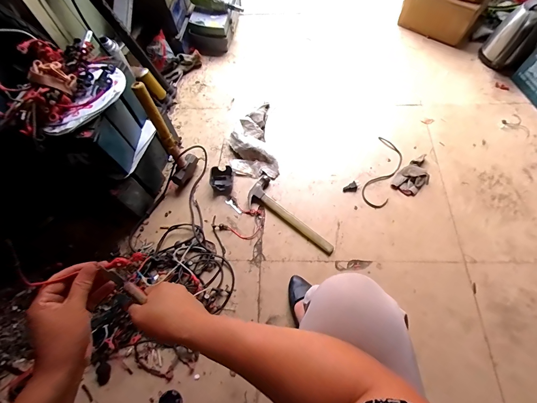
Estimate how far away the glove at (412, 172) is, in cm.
92.5
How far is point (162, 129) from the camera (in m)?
0.825
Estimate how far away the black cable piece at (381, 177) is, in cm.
94.9
